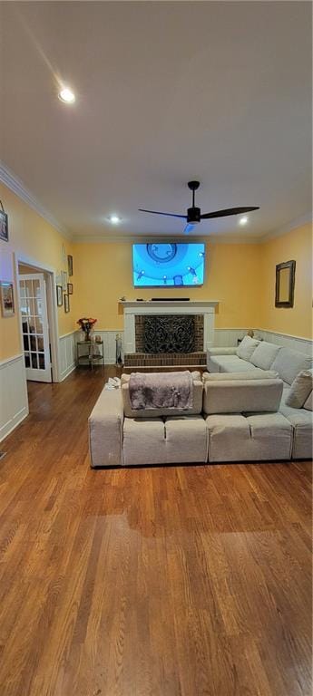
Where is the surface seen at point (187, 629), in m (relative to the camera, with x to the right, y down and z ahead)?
(0.14, 1.26, 1.33)

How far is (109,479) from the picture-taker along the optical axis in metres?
2.45

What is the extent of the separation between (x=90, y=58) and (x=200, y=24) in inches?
25.4

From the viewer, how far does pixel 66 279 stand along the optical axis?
5891 mm

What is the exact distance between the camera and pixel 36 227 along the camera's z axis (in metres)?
4.25

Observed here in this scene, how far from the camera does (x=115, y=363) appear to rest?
6836 millimetres

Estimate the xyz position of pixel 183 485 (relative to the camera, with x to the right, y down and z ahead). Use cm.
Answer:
(22, 109, 236)

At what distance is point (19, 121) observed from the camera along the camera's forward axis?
2.33 meters

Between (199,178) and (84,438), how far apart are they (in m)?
3.24

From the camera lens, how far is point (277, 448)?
264cm

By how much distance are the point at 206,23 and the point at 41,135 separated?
62.5 inches

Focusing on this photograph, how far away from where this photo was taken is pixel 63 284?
224 inches

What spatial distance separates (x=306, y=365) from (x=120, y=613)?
3196 mm

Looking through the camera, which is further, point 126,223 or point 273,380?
point 126,223

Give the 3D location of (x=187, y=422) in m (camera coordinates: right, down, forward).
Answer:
(0.27, 0.66, 2.61)

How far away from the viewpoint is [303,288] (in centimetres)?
497

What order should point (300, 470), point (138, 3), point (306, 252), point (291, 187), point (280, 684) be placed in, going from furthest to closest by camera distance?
1. point (306, 252)
2. point (291, 187)
3. point (300, 470)
4. point (138, 3)
5. point (280, 684)

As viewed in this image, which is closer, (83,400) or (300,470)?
(300,470)

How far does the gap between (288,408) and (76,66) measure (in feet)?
10.2

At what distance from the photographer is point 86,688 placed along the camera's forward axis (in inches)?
44.7

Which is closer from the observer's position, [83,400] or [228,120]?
[228,120]

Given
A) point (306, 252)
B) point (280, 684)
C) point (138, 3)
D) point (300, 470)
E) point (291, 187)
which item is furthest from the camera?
point (306, 252)

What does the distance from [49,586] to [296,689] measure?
1160 mm
